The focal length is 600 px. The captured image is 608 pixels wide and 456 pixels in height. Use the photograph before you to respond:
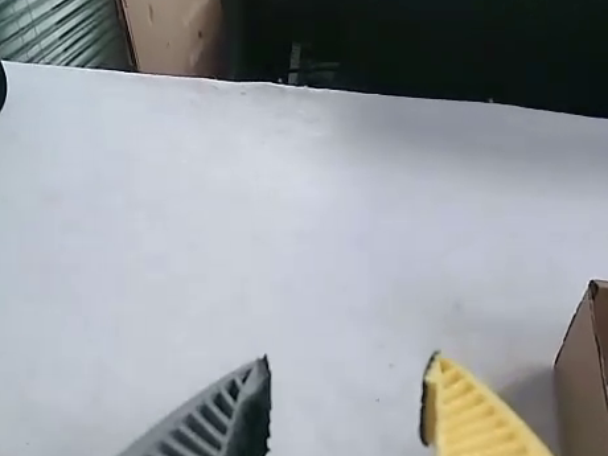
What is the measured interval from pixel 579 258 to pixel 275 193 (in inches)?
6.96

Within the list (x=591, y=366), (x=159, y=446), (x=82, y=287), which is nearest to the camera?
(x=159, y=446)

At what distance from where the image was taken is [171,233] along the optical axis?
13.26 inches

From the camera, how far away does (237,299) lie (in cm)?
29.7

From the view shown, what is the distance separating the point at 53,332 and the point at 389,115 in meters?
0.276

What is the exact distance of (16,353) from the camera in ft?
0.884

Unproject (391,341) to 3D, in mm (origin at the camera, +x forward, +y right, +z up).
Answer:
(276, 41, -53)

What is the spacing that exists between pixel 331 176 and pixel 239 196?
60mm

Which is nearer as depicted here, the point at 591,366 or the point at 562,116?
the point at 591,366

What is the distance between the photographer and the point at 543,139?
1.369 ft

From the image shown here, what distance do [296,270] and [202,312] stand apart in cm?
5.5

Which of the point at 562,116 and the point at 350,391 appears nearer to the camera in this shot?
the point at 350,391

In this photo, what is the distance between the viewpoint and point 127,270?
31.3 cm

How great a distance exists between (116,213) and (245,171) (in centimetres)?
8.4

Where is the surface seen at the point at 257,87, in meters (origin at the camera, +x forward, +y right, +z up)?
(0.476, -0.037, 0.110)

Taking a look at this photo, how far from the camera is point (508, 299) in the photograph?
0.974 feet

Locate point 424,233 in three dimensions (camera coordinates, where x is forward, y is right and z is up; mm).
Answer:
(338, 69, -3)

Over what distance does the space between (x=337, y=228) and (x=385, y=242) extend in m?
0.029

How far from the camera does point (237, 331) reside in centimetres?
28.1

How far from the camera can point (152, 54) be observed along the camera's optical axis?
1122 millimetres

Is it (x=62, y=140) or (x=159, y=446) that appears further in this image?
(x=62, y=140)

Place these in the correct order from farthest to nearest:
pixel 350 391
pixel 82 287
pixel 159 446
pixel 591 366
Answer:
pixel 82 287 → pixel 350 391 → pixel 591 366 → pixel 159 446

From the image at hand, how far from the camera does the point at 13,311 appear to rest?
289 mm
